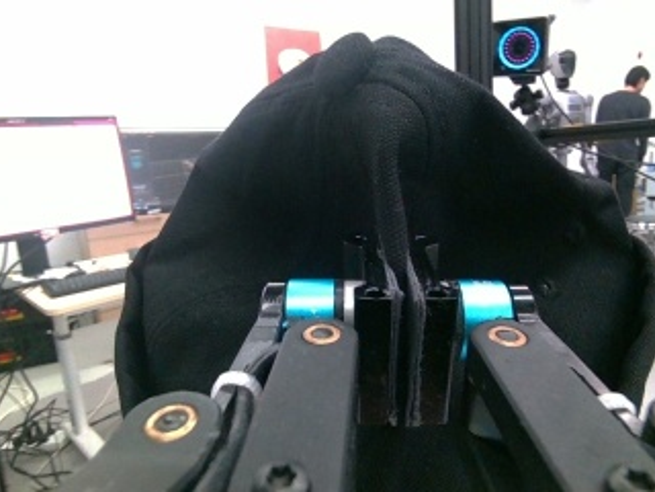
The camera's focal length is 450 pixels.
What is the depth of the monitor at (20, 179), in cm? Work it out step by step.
Actual span ≈ 35.9 cm
Opposite edges: (19, 119), (21, 238)
Span in pixels = sqrt((21 - 19)^2 + (238 - 119)^2) = 119 px
Depth = focal length * actual span / span in pixels = 450 * 35.9 / 119 = 135.8 cm
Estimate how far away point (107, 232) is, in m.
2.212
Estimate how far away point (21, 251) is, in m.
1.440
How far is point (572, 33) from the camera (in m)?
3.646
